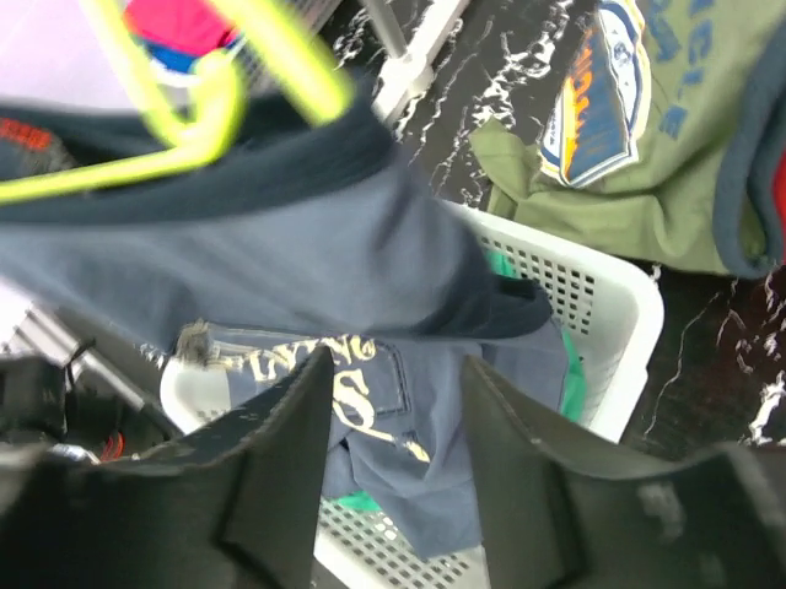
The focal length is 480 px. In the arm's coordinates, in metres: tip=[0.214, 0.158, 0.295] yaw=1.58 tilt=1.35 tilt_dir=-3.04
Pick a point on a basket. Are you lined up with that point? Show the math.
Basket: at (607, 301)
Where the gripper would land if it went straight down: (534, 466)
Gap right in the picture ≈ 0.074 m
Gap up in the picture ≈ 0.095 m
Picture right, in the arm's axes = (cos(yaw), sin(yaw)) = (cos(1.58), sin(1.58)) = (-0.009, 1.000)
Picture up, in the arm's axes = (-sin(yaw), cos(yaw)) = (-1.000, -0.009)
Move = gap right × picture right + gap up × picture up = 0.074 × (-0.009, 1.000) + 0.095 × (-1.000, -0.009) = (-0.096, 0.073) m
New position = tip + move = (0.214, 0.158) + (-0.096, 0.073) = (0.118, 0.231) m
Length of the move = √((-0.096)² + 0.073²) = 0.121 m
Lined up (within 0.02 m)? 0.121 ≥ 0.02, so no
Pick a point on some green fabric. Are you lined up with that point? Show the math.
Green fabric: at (626, 189)
Where the gripper would land if it went straight down: (534, 466)
Gap right in the picture ≈ 0.103 m
Gap up in the picture ≈ 0.171 m
Picture right, in the arm's axes = (cos(yaw), sin(yaw)) = (cos(1.58), sin(1.58)) = (-0.009, 1.000)
Picture up, in the arm's axes = (-sin(yaw), cos(yaw)) = (-1.000, -0.009)
Move = gap right × picture right + gap up × picture up = 0.103 × (-0.009, 1.000) + 0.171 × (-1.000, -0.009) = (-0.172, 0.101) m
New position = tip + move = (0.214, 0.158) + (-0.172, 0.101) = (0.042, 0.259) m
Length of the move = √((-0.172)² + 0.101²) = 0.199 m
Lined up (within 0.02 m)? 0.199 ≥ 0.02, so no
